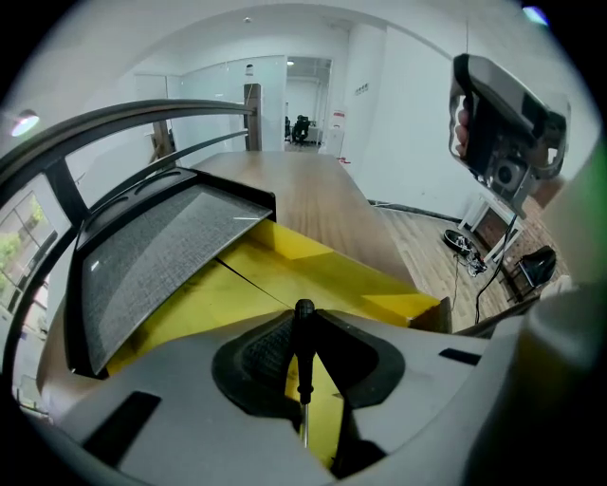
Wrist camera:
the open yellow box at (x=318, y=275) distance from pixel (x=304, y=271):
16 mm
the screwdriver at (x=304, y=354) to pixel (x=376, y=344) dist:
70 mm
farther from lens, pixel (x=376, y=344) or the open yellow box at (x=318, y=275):
The open yellow box at (x=318, y=275)
pixel (x=304, y=271) z-depth:
166 mm
farther from camera (the screwdriver at (x=304, y=354) vs pixel (x=361, y=298)):
Pixel (x=361, y=298)
